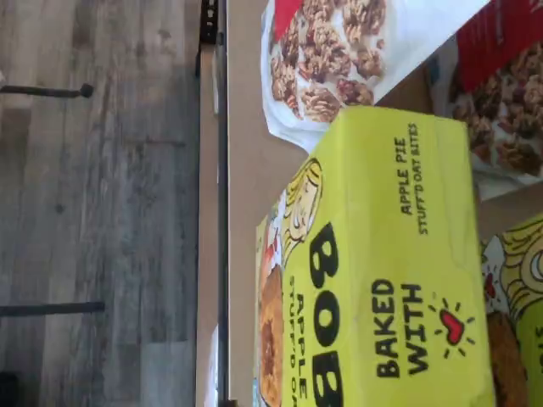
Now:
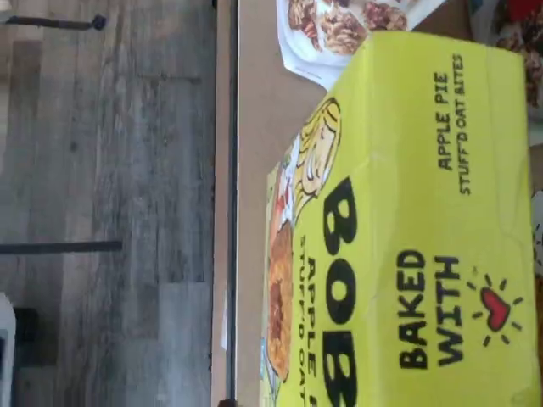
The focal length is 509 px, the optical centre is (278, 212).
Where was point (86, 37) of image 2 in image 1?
[73, 105]
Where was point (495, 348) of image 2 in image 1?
[454, 359]
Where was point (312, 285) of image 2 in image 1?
[301, 318]
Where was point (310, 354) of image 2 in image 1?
[301, 379]
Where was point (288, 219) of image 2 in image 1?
[277, 263]
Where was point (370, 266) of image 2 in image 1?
[350, 293]
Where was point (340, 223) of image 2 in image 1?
[324, 261]
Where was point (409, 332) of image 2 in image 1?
[383, 347]
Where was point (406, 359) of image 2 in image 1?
[382, 369]
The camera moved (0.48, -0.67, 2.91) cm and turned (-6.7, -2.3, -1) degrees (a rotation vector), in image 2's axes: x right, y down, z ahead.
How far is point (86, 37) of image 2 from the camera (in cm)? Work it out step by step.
Same point in image 1: (73, 105)
Lens distortion: small
Without the rotation = (73, 105) rotated by (6.7, 2.3, 1) degrees = (93, 40)
Shift in x = 93 - 86 = 7 px, too small to triangulate
Depth by eye ≈ 104.6 cm
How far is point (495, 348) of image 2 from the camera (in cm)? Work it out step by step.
Same point in image 1: (454, 359)
Lens distortion: small
Without the rotation = (454, 359) rotated by (6.7, 2.3, 1) degrees = (470, 301)
Shift in y = 301 - 348 = -47 px
Pixels from centre = 301 - 212 = 89 px
Depth = (focal length · move down - pixels from centre · move ahead) / shift = (509 · (-0.67) - 89 · 2.91) / (-47) = (-341.03 - 258.99) / (-47) = -600.02 / (-47) = 12.8 cm
